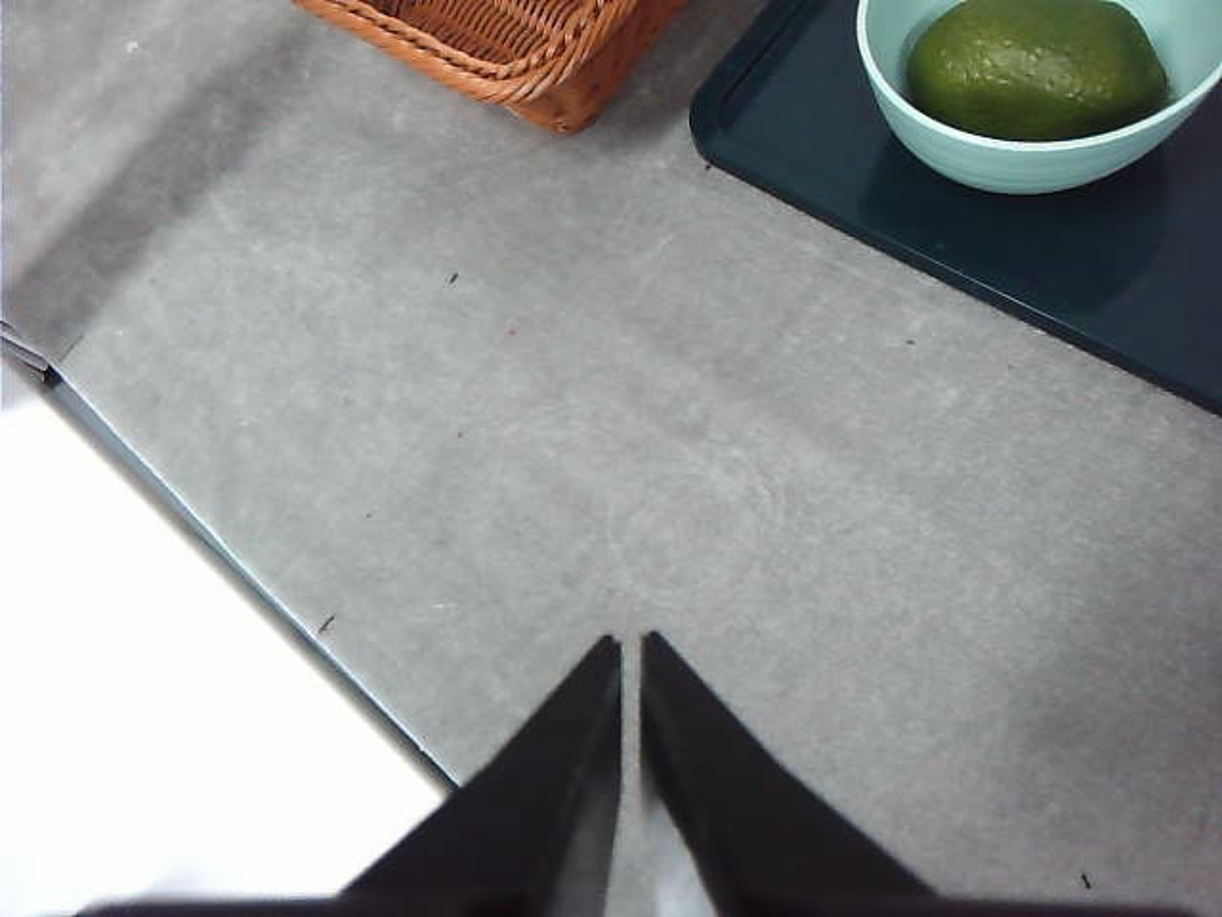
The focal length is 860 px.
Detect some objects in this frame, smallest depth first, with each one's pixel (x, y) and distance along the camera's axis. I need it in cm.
light green bowl: [1186, 35]; 28.4 cm
green avocado: [1001, 69]; 28.5 cm
black tray: [1123, 268]; 30.1 cm

